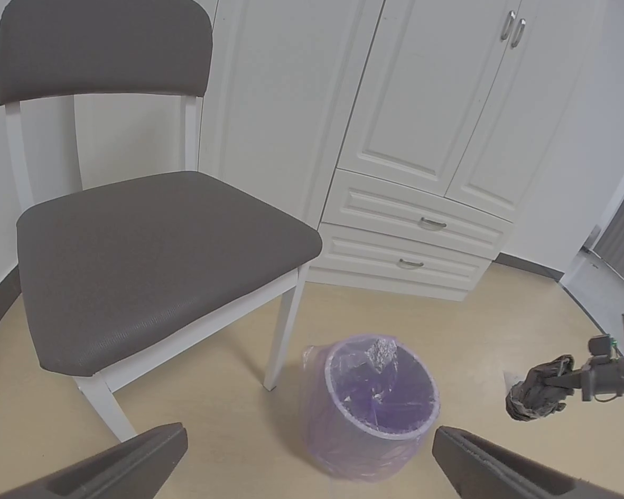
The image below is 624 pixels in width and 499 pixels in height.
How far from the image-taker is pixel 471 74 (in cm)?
69.7

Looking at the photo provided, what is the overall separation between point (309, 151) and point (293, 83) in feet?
0.64

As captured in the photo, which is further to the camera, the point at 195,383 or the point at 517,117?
the point at 517,117

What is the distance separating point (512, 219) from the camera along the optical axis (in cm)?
98.0

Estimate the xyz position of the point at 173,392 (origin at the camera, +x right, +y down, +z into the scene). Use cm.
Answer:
(-33.3, 32.9, 54.8)

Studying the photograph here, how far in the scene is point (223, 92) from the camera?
674 millimetres

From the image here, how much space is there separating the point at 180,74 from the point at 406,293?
42.72 inches

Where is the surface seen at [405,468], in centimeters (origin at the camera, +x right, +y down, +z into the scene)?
(23.3, 51.6, 51.0)

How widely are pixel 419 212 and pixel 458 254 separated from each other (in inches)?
11.29

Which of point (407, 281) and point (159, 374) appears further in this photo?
point (407, 281)

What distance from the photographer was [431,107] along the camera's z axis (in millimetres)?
750

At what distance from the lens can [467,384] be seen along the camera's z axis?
782 mm

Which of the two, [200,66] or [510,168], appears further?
[510,168]

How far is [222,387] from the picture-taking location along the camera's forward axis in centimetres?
59.5

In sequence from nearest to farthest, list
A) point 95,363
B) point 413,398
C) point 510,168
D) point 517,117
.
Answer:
point 95,363, point 413,398, point 517,117, point 510,168

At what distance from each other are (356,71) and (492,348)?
44.29 inches

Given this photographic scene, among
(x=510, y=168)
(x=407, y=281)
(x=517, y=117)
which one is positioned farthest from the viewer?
(x=407, y=281)

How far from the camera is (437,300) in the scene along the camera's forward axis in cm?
117.9

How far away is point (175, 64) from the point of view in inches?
17.17

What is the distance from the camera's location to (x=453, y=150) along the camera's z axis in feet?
2.71

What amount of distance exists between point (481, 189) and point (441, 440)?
1047 mm

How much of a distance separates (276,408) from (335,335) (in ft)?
1.08

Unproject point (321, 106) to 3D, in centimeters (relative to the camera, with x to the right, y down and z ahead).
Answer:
(2.7, -39.5, 72.8)
